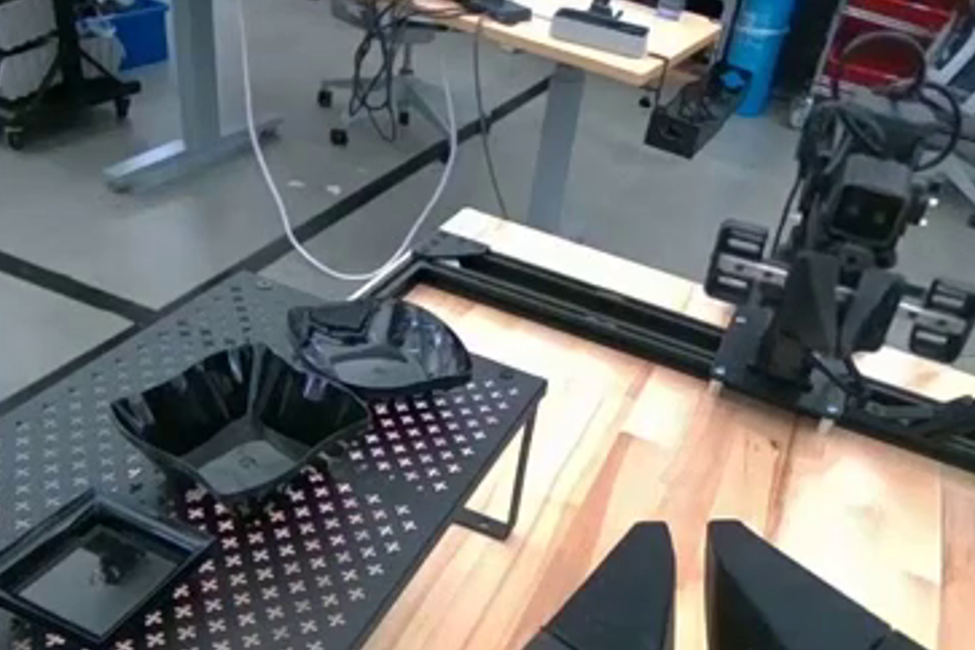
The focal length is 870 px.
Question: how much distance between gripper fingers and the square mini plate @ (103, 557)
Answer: around 33.0cm

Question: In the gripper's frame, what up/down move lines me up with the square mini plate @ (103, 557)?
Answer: down 11.9cm

